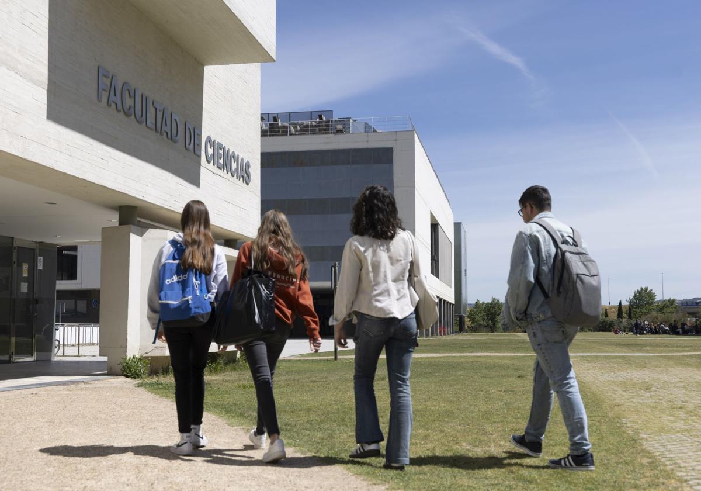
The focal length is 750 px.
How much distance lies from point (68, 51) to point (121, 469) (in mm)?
8105

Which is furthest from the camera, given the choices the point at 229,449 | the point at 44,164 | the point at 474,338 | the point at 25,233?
the point at 474,338

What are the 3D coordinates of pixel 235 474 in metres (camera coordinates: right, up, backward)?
(-0.79, -1.56, -5.13)

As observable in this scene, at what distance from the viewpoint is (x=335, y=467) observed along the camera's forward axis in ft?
17.9

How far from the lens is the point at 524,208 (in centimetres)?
582

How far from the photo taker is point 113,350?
45.0 feet

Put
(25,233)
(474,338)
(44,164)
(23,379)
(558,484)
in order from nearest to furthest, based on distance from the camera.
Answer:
(558,484), (44,164), (23,379), (25,233), (474,338)

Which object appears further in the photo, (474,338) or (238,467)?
(474,338)

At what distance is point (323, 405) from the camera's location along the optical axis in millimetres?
9367

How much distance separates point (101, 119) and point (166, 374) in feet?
15.8

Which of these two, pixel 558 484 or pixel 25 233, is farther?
pixel 25 233

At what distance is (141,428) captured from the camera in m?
7.17

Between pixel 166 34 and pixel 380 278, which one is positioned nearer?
pixel 380 278

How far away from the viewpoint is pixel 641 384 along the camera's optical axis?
1295 centimetres

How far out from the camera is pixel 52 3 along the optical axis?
36.3 feet

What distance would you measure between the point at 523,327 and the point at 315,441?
220 cm

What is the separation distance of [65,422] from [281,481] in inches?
142

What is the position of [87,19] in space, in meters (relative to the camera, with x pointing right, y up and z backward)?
(-4.19, 3.59, -11.98)

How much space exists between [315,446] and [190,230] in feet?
6.91

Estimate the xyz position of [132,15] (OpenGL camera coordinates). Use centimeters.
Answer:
(-389, 411, -1344)

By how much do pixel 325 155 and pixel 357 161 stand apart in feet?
7.75

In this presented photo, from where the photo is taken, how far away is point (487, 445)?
6.50 meters

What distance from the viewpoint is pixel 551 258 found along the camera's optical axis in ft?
17.6
